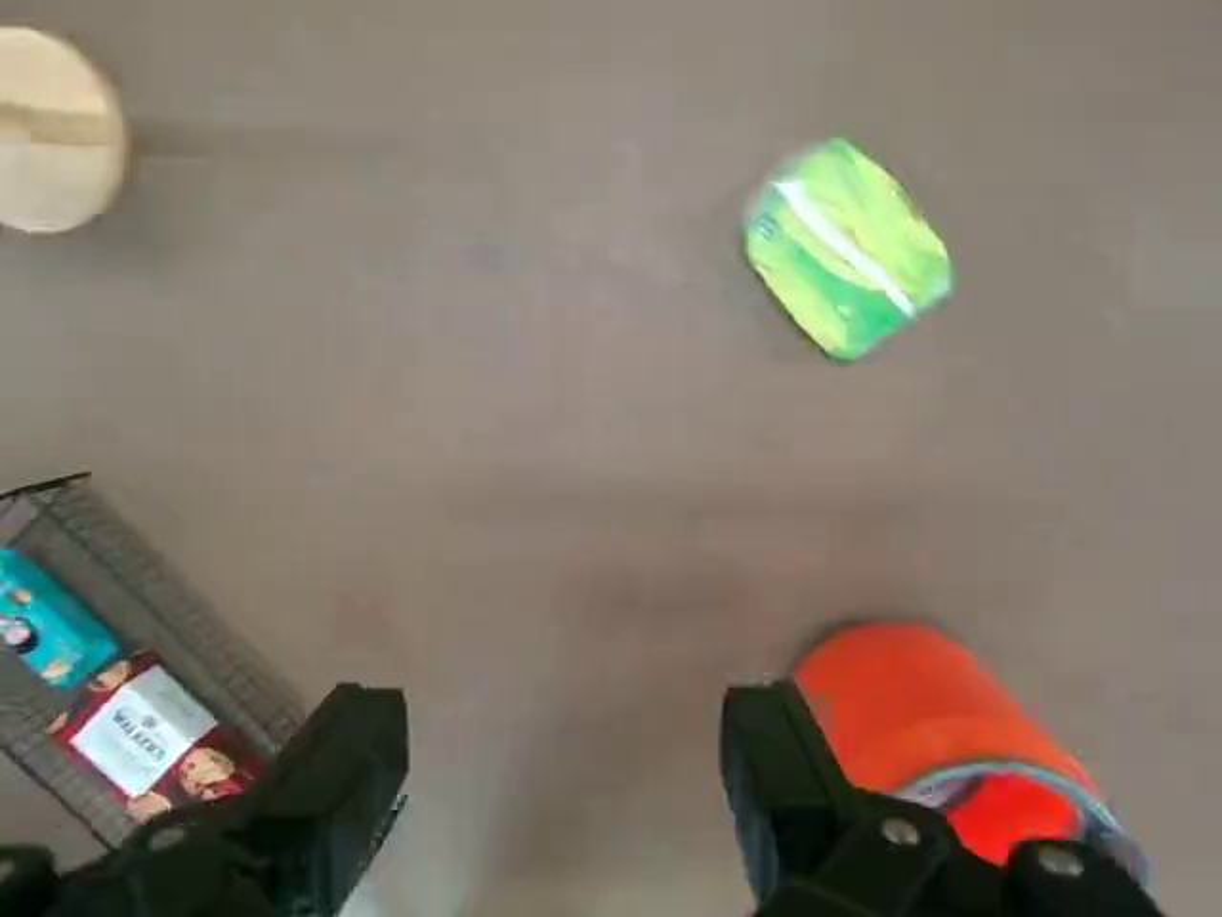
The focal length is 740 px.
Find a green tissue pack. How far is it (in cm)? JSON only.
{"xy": [844, 249], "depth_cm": 51.5}
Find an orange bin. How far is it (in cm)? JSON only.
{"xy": [936, 736], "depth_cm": 43.8}
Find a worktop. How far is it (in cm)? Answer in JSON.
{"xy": [478, 381], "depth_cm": 59.4}
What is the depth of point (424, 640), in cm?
63.3
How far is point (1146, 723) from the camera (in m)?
0.612
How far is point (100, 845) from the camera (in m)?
0.647
